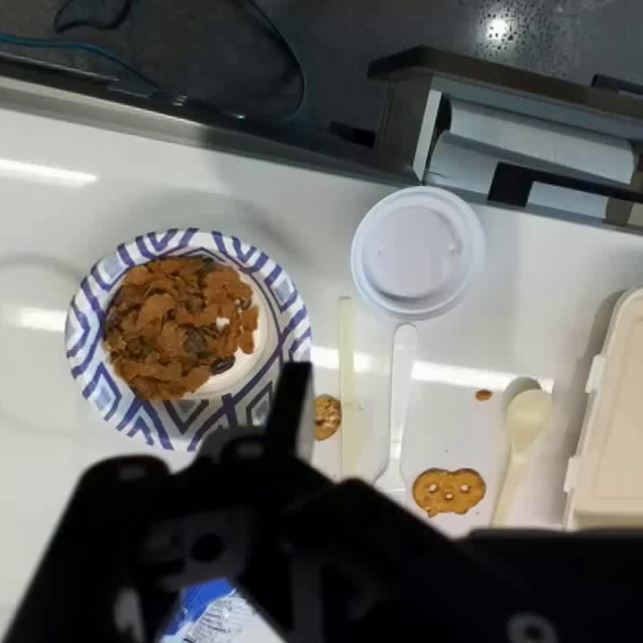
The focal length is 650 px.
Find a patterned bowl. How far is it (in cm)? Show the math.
Location: (229, 403)
Endpoints: (116, 430), (247, 245)
Apparent size = √((247 - 116)² + (430 - 245)²) = 227 px
Physical size ≈ 14.8 cm
Distance = focal length · physical size / apparent size = 650 · 14.8 / 227 = 42.4 cm
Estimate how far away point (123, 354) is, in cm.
43.1
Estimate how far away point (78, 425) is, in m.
0.46
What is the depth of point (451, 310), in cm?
47.6
